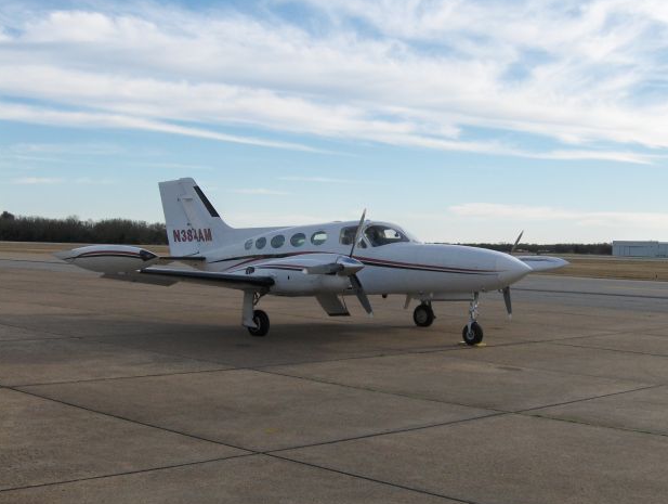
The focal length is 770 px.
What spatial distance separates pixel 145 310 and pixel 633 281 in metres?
31.0

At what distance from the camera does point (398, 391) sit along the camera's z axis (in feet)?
34.6

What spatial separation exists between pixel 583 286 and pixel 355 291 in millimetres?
22804

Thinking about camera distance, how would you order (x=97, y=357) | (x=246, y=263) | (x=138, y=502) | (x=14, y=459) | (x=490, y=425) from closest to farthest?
(x=138, y=502)
(x=14, y=459)
(x=490, y=425)
(x=97, y=357)
(x=246, y=263)

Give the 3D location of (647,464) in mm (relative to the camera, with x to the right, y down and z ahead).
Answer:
(2894, 1956, 7082)

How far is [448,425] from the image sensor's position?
8.55 m

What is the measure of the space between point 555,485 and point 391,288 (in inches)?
406

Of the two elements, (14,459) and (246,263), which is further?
(246,263)

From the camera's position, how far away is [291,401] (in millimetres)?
9714

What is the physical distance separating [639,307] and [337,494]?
866 inches

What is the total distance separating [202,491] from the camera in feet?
19.9

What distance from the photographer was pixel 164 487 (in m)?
6.16

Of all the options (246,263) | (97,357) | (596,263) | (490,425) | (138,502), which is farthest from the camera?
(596,263)

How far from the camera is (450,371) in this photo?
12.5 meters

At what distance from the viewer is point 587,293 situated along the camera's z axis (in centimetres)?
3154

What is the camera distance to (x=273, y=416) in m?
8.82

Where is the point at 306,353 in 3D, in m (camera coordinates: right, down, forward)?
(-0.50, 1.86, 14.11)

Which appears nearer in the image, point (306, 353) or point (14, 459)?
point (14, 459)

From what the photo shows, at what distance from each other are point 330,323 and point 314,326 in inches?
31.1

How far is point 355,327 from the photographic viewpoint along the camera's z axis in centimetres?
1854

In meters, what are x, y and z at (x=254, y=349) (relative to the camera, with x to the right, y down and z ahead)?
(-1.49, 1.84, 14.53)

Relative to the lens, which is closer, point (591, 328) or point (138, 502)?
point (138, 502)

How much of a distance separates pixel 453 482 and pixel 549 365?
7.24m
